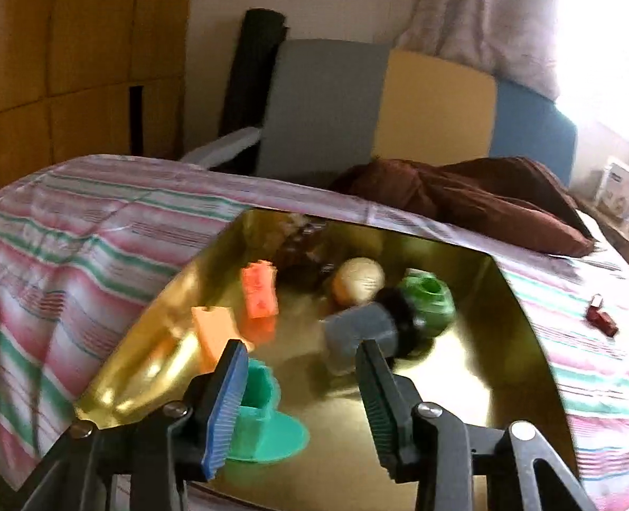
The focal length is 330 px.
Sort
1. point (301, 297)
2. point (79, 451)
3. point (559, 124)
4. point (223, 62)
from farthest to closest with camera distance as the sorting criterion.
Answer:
point (223, 62) > point (559, 124) > point (301, 297) > point (79, 451)

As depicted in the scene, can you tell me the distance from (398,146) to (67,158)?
1.037 metres

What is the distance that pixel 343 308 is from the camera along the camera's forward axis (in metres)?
0.296

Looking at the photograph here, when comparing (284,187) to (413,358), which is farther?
(284,187)

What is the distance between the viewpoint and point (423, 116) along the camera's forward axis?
36.50 inches

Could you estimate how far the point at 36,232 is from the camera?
0.335 metres

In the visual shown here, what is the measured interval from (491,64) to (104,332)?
127.8cm

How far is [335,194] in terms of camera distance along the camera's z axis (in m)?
0.541

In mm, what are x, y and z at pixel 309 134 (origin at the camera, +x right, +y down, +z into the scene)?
(-13, -394, 1012)

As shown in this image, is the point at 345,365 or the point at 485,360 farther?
the point at 485,360

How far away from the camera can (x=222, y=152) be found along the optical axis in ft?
2.640

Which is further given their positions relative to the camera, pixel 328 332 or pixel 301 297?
pixel 301 297

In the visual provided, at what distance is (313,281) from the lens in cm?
31.7

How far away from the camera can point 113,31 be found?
28.60 inches

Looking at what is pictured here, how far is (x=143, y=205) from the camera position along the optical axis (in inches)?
17.00

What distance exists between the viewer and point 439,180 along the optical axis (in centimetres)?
55.4

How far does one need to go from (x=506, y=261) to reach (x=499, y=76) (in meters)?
0.850

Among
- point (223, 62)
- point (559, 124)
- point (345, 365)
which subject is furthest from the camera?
point (223, 62)

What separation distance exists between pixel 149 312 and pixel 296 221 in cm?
16.2

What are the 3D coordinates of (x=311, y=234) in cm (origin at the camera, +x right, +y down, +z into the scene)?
(-0.3, -1.9, 29.7)

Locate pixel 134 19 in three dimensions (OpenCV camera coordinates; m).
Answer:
(-0.624, -0.846, 0.792)

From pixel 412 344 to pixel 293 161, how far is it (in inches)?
36.37

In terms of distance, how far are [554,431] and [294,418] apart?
175 mm
